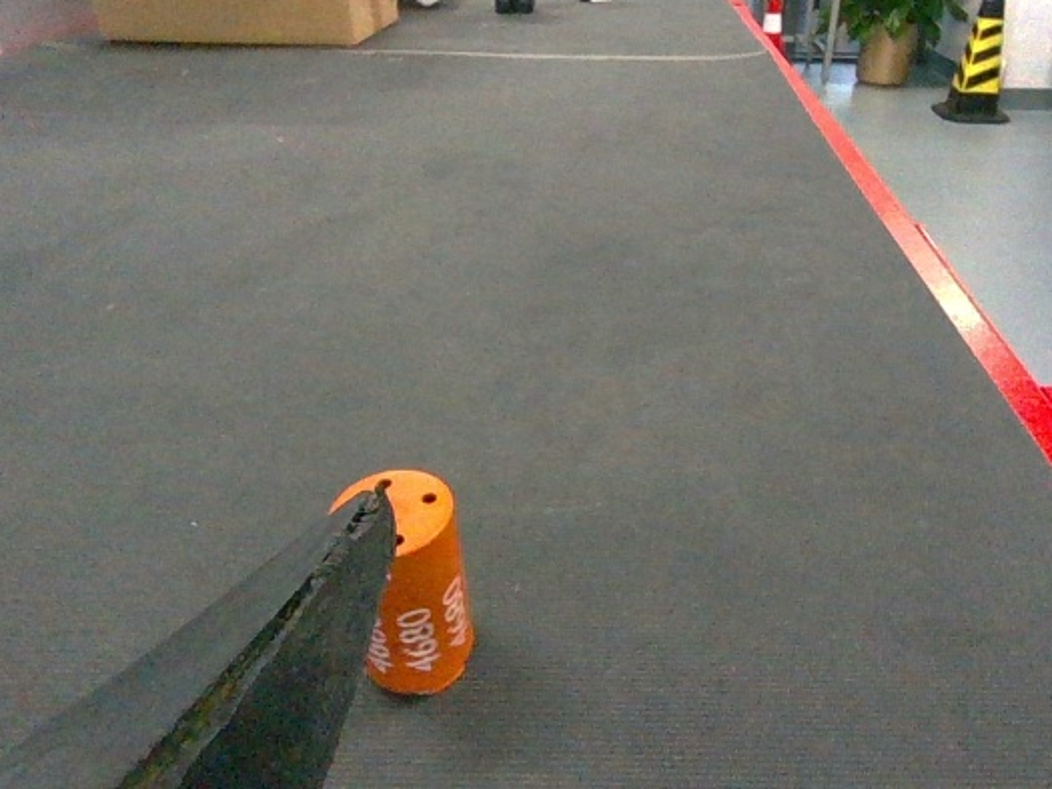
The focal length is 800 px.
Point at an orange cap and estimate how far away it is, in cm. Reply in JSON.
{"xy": [415, 587], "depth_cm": 28.2}
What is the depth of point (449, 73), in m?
1.253
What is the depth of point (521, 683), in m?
0.319
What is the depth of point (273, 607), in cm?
7.8
